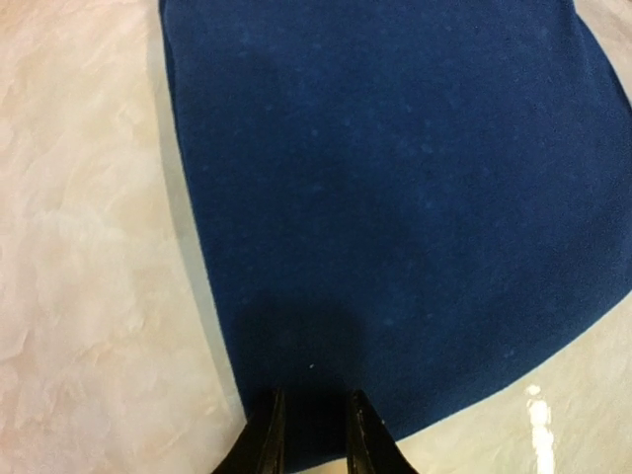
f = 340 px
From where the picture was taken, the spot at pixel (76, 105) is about 11.6cm away.
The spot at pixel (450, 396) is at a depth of 10.1cm.
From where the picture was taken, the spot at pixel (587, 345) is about 11.0cm away.
